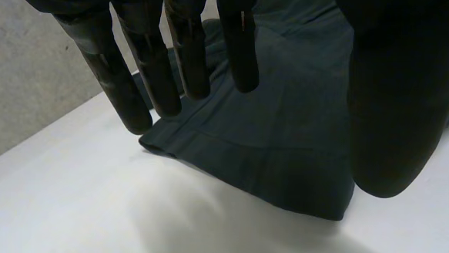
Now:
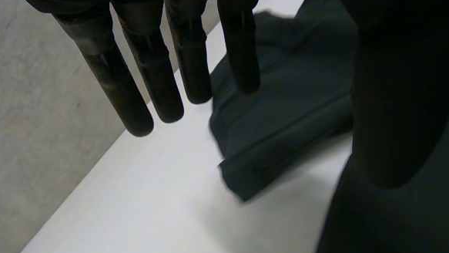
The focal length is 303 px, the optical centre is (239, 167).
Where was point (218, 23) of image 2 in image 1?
hidden
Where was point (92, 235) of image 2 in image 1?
[45, 170]
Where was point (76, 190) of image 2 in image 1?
[39, 133]
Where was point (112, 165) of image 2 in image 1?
[85, 115]
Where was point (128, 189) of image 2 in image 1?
[95, 135]
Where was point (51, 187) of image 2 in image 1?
[13, 122]
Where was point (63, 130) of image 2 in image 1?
[43, 68]
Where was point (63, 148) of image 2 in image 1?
[38, 86]
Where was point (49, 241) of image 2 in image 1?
out of view
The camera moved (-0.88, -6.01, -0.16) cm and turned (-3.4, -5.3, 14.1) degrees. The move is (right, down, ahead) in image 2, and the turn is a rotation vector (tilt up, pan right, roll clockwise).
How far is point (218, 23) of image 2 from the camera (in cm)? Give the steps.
In image 1: hidden, so can't triangulate
Estimated depth ≈ 69.6 cm
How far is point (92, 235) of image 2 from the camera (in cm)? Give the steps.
In image 1: (45, 170)
Lens distortion: small
With the camera's turn undone = (45, 170) rotated by (3.4, 5.3, -14.1) degrees = (87, 194)
Disparity in y = 194 − 235 = -41 px
Pixels from centre = 194 − 167 = 27 px
Depth = (focal length × move down − pixels from centre × move ahead) / disparity = (303 × (-6.01) − 27 × (-0.16)) / (-41) = (-1821.03 − (-4.32)) / (-41) = -1816.71 / (-41) = 44.3 cm
